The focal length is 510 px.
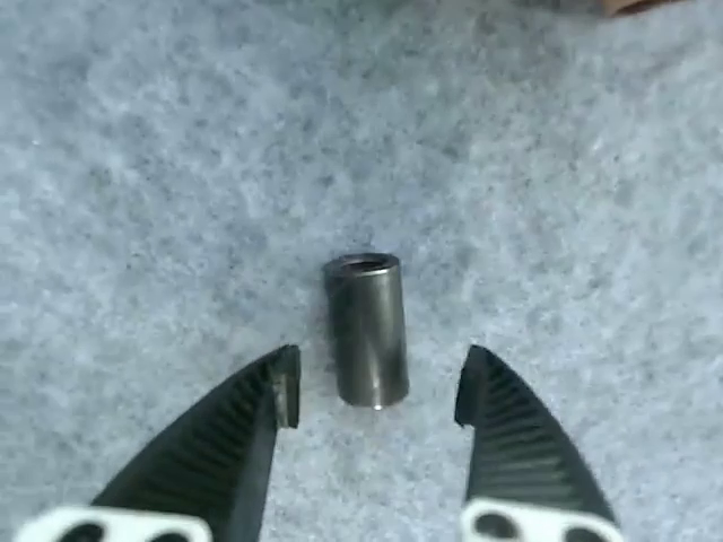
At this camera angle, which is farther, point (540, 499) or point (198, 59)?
point (198, 59)

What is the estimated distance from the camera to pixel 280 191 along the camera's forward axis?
11.4cm

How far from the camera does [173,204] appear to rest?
0.364 ft

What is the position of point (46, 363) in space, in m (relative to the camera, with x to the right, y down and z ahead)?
(-0.068, 0.023, 0.115)

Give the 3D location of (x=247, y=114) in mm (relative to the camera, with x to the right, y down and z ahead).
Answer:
(-22, -31, 109)

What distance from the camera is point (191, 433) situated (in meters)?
0.093

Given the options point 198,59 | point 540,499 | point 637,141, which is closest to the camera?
point 540,499

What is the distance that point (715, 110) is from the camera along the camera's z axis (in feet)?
0.419

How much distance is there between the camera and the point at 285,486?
13.4 centimetres

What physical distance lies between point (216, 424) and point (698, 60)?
13.7 cm

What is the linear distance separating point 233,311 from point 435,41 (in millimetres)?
75

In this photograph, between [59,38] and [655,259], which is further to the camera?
[655,259]

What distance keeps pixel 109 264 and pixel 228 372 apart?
37 millimetres

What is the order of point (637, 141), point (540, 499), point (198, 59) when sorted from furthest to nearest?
point (637, 141) > point (198, 59) > point (540, 499)

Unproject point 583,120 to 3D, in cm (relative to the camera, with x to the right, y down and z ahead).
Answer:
(5.5, -3.4, 12.2)

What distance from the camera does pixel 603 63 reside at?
12.0 cm

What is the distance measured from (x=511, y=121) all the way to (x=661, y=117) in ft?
0.128

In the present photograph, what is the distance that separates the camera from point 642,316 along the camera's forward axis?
139 mm

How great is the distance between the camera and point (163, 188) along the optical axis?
0.360 ft

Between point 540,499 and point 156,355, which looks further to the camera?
point 156,355

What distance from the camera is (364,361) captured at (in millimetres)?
116

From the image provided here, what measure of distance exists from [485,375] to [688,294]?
0.228 ft

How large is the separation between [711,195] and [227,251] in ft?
0.405
